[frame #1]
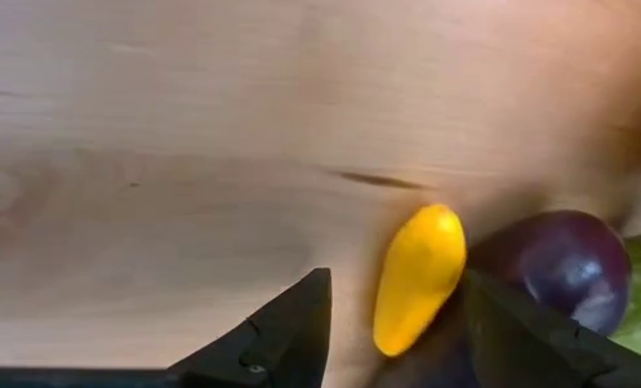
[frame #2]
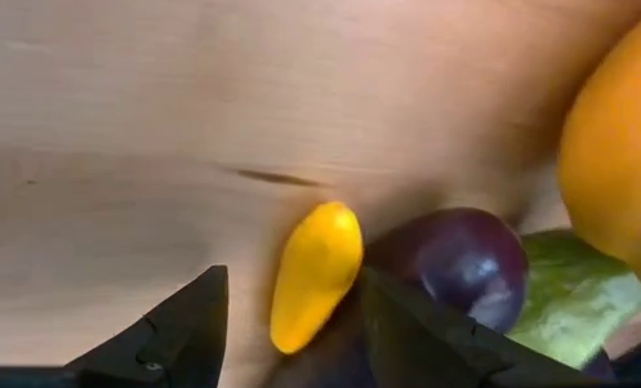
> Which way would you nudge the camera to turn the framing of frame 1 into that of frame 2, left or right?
right
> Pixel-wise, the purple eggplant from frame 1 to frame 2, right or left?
left
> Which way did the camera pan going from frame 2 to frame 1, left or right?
left
